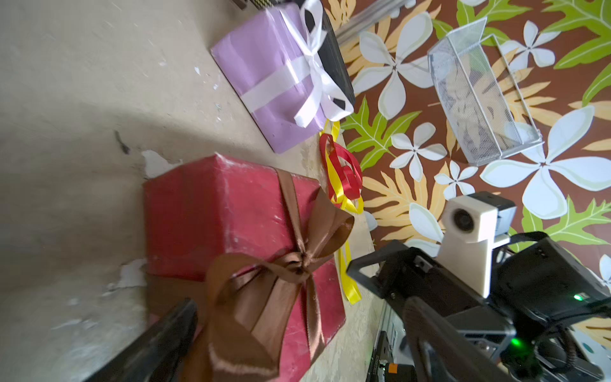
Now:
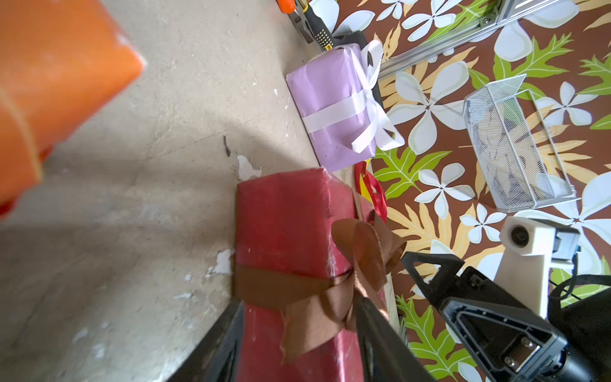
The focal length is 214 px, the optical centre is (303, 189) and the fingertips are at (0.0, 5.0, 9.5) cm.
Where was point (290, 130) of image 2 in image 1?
[224, 112]
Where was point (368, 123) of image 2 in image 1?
[308, 93]
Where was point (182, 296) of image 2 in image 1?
[67, 325]
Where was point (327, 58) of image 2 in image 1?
[250, 24]
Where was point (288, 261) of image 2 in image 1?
[194, 266]
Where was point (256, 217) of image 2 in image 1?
[160, 219]
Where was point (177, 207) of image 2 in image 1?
[44, 225]
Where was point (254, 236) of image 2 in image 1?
[161, 241]
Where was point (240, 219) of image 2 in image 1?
[148, 224]
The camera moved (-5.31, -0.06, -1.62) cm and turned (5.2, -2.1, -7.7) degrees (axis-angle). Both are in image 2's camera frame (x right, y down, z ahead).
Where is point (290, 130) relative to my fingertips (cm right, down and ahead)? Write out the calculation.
Match in image 1: (224, 112)
Lens distortion: small
With the camera's turn undone = (224, 112) rotated by (-5.2, 2.1, 7.7) degrees = (244, 125)
Shift in x = 244 - 290 = -46 px
Pixels from centre = 244 - 303 = -59 px
Depth = (focal length * move right - pixels from centre * move ahead) / shift = (214 * (-5.31) - (-59) * (-1.62)) / (-46) = (-1136.34 - 95.58) / (-46) = -1231.92 / (-46) = 26.8 cm
Right of the camera ~ -1.7 cm
Down from the camera ~ -6.8 cm
From the fingertips = (right, down, depth) - fingertips = (-1.7, -6.8, 26.8) - (0.0, 5.0, 9.5) = (-1.7, -11.8, 17.3) cm
Between the fingers? no
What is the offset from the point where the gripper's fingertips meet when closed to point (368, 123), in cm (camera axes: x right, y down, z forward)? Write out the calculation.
Match in image 1: (308, 93)
Lens distortion: small
With the camera's turn undone = (308, 93) rotated by (-5.2, 2.1, 7.7) degrees = (327, 117)
Shift in x = 327 - 368 = -41 px
Pixels from centre = 327 - 303 = 24 px
Depth = (focal length * move right - pixels from centre * move ahead) / shift = (214 * (-5.31) - 24 * (-1.62)) / (-41) = (-1136.34 - (-38.88)) / (-41) = -1097.46 / (-41) = 26.8 cm
Right of the camera ~ 8.1 cm
Down from the camera ~ -7.7 cm
From the fingertips = (right, down, depth) - fingertips = (8.1, -7.7, 26.8) - (0.0, 5.0, 9.5) = (8.1, -12.7, 17.3) cm
Between the fingers? no
